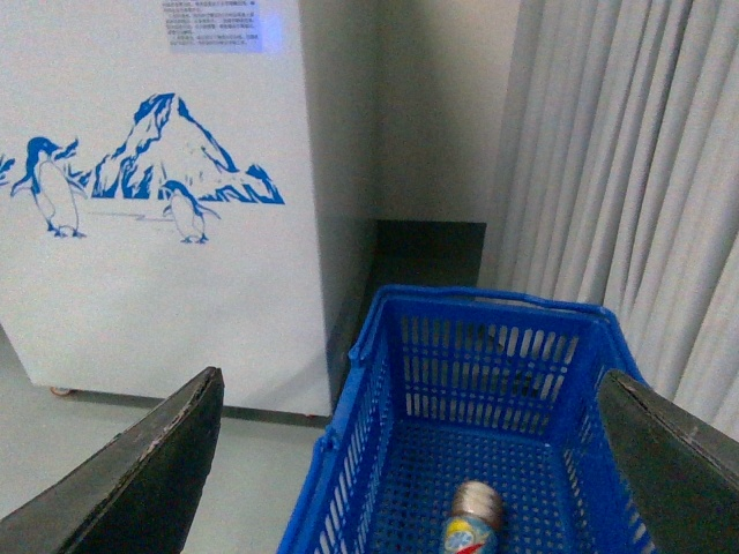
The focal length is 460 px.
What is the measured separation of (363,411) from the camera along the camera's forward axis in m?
0.51

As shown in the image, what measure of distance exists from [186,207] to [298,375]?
0.970 ft

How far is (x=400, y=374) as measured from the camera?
2.172 feet

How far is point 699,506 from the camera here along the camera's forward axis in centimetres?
7.3

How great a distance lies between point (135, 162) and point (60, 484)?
52.2 centimetres

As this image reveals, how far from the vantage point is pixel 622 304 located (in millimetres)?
595

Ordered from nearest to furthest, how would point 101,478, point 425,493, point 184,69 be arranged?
point 101,478 < point 184,69 < point 425,493

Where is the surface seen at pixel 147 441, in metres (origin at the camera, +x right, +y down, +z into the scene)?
(-0.036, 0.026, 0.074)

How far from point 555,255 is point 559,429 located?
304 millimetres

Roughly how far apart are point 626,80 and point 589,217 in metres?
0.19

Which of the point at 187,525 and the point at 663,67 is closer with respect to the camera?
the point at 187,525

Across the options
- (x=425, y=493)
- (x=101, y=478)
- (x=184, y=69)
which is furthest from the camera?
(x=425, y=493)

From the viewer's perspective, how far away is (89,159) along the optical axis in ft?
1.70

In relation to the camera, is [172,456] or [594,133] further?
[594,133]

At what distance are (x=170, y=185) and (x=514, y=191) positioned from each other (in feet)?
2.27

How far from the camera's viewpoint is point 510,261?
102.9cm

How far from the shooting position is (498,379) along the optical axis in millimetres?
670

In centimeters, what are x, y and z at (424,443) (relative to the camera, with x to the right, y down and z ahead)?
(8.1, 24.2, 68.7)

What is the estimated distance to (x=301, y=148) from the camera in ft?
1.59

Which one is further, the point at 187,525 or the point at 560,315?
the point at 560,315

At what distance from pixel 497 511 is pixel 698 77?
1.717 feet

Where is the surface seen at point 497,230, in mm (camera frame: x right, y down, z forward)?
(298, -122, 1079)

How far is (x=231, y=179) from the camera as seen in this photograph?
20.06 inches
